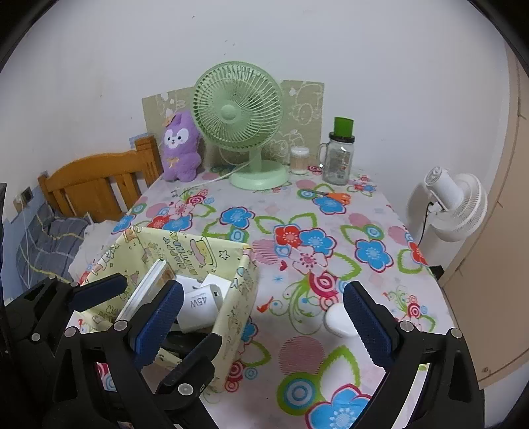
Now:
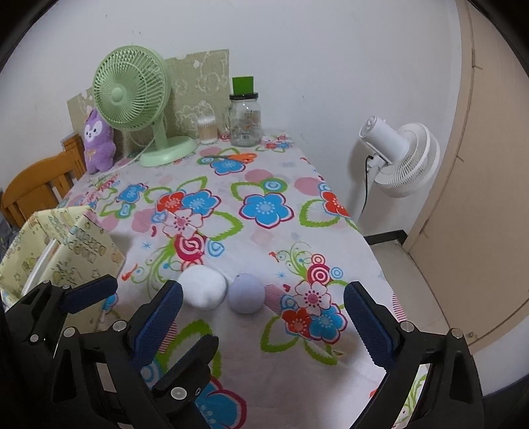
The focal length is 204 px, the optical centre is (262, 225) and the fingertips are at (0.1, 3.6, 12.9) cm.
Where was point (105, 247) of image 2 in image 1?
[253, 283]
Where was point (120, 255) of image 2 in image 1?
[256, 288]
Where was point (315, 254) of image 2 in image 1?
[411, 295]
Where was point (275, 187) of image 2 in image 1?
[376, 234]
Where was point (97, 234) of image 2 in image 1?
[252, 272]
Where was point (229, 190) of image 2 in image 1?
[340, 232]
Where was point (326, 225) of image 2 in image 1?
[415, 272]
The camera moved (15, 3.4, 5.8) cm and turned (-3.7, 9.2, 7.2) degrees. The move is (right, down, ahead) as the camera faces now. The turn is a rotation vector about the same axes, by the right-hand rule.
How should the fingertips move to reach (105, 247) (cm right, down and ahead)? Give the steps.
Match in image 1: (253, 283)
Lens distortion: too large to triangulate
Depth ≈ 19.5 cm
Right of the camera ≈ -19.3 cm
Down from the camera ≈ 2.7 cm
From the fingertips = (right, down, depth) − fingertips = (-19.3, 2.7, 19.5) − (0.1, 3.6, 12.9) = (-19.4, -0.9, 6.6) cm
Would closing now pinch that exact spot? no
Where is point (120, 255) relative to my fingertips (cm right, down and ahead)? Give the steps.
Match in image 1: (256, 288)
Lens distortion: too large to triangulate
Depth ≈ 22.5 cm
Right of the camera ≈ -19.3 cm
Down from the camera ≈ 4.0 cm
From the fingertips = (right, down, depth) − fingertips = (-19.3, 4.0, 22.5) − (0.1, 3.6, 12.9) = (-19.4, 0.4, 9.6) cm
Would closing now pinch that exact spot? no
